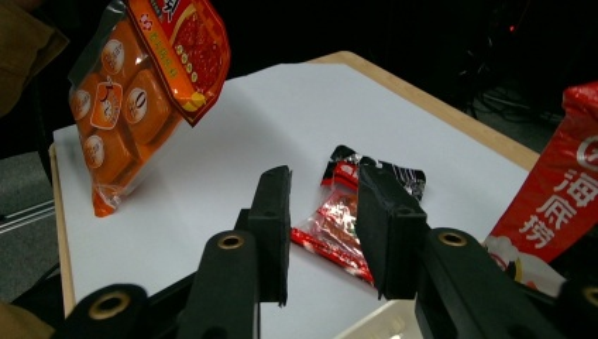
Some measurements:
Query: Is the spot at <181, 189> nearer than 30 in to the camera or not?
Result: yes
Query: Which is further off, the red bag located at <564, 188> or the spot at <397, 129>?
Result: spot at <397, 129>
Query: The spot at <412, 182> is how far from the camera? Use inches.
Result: 13.9
